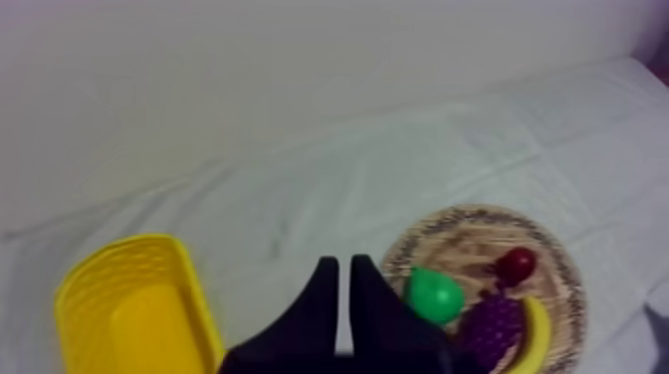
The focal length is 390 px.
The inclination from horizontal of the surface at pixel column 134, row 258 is 87°.
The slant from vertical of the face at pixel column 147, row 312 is 88°.
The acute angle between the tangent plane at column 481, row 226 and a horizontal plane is 8°.
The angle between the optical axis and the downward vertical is 37°.
